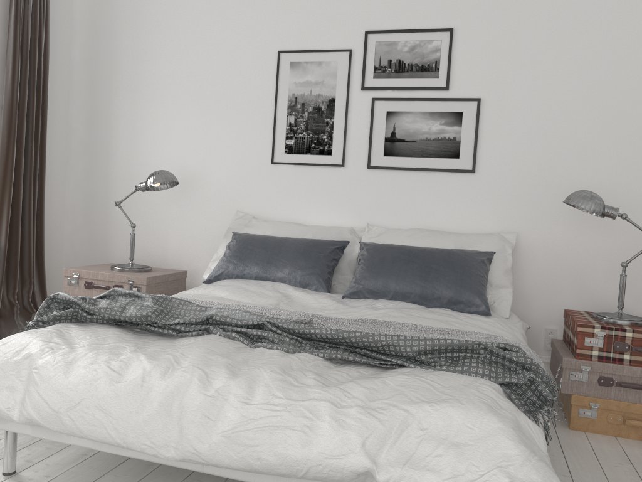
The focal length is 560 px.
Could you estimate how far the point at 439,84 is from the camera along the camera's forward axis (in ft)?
12.1

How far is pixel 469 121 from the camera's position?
3647 mm

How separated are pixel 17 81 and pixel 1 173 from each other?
0.65 metres

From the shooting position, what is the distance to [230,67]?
412 centimetres

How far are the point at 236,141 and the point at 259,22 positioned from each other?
2.86 feet

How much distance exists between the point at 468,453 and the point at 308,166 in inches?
110

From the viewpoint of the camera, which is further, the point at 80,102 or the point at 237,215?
the point at 80,102

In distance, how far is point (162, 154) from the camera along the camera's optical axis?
4.30 m

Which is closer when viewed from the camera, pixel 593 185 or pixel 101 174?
pixel 593 185

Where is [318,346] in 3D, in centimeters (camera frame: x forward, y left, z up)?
(205, 1, -39)

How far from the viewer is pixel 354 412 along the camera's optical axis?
5.16 ft

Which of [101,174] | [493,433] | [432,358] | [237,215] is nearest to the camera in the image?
[493,433]

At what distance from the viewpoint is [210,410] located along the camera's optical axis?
1.66 m

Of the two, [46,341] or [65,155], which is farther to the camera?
[65,155]

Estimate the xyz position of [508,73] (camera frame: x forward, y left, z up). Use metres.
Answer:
(3.58, -1.20, 1.08)

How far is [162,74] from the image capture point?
428 centimetres

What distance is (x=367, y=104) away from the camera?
3840 millimetres

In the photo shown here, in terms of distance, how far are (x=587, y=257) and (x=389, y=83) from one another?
1.71m

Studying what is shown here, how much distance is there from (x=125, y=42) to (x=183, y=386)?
3.50 meters

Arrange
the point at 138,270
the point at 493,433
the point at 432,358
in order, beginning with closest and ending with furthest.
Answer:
the point at 493,433 → the point at 432,358 → the point at 138,270

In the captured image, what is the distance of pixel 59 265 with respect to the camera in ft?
15.0

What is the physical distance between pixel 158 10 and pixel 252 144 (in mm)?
1309

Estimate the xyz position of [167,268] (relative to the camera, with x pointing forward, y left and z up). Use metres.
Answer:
(4.32, 1.19, -0.21)
